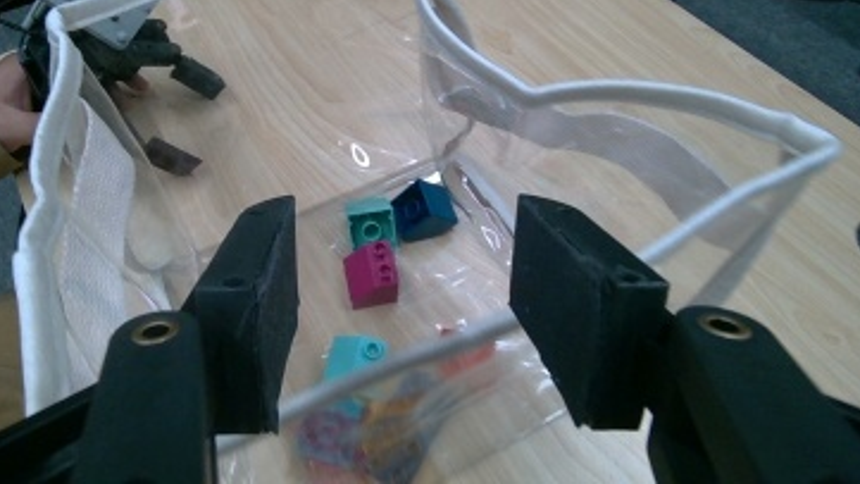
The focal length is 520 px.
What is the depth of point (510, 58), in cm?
46.3
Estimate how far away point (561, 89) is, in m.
0.18
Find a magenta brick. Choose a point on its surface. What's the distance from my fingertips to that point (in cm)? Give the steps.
Where the fingertips would meet: pixel (401, 237), depth ≈ 11.2 cm
Magenta brick: pixel (370, 263), depth ≈ 32.7 cm
Ahead = object depth − fingertip depth = 32.7 − 11.2 = 21.5 cm
Right of the fingertips ≈ -0.2 cm
Down from the fingertips ≈ 3.2 cm
Total distance = √(ahead² + right² + down²) = √(21.5² + (-0.2)² + 3.2²) = 21.7 cm
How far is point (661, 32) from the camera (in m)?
0.48
